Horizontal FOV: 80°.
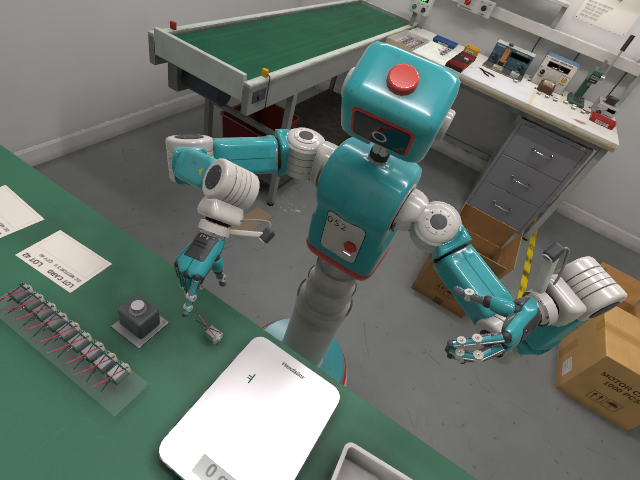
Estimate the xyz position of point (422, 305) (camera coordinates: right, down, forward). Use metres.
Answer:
(0.507, 0.324, 1.872)

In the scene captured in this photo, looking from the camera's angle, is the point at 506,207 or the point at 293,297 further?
the point at 506,207

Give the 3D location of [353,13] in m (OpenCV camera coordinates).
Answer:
(0.220, -1.489, 2.489)

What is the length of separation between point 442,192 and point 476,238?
784 millimetres

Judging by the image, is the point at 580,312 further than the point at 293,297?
No

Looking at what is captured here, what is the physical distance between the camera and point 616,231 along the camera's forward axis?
274.9 centimetres

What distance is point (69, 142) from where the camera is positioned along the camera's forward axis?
1.974 meters

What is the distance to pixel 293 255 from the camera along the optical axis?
74.46 inches

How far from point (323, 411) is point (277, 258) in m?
1.317

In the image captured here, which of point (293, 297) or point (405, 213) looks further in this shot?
point (293, 297)

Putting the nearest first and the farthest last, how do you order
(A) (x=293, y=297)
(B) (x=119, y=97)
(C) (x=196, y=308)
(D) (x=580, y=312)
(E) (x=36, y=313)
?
(D) (x=580, y=312) < (E) (x=36, y=313) < (C) (x=196, y=308) < (A) (x=293, y=297) < (B) (x=119, y=97)

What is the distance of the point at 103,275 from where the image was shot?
2.127ft

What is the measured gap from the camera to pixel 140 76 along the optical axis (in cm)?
215.0

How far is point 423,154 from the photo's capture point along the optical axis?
1.891ft

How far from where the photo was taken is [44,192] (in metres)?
0.743

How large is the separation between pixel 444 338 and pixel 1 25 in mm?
2258

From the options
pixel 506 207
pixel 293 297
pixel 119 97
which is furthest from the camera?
pixel 506 207

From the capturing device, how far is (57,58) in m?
1.722

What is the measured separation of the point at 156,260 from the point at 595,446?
1.866 metres

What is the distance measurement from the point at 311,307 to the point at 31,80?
1.670 metres

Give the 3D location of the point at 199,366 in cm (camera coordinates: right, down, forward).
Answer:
(-18.5, 19.4, 58.1)

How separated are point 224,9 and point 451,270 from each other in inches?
97.70

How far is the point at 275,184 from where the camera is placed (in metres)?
2.003
